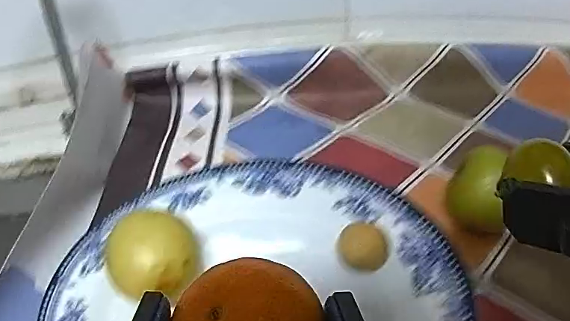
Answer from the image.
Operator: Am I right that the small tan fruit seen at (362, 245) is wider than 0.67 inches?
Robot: Yes
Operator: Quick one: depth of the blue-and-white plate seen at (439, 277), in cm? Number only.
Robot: 21.5
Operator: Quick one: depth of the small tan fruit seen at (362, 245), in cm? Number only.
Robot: 22.6
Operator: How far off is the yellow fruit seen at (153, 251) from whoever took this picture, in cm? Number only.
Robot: 20.8
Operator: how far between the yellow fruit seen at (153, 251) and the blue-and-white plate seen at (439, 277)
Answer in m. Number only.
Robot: 0.141
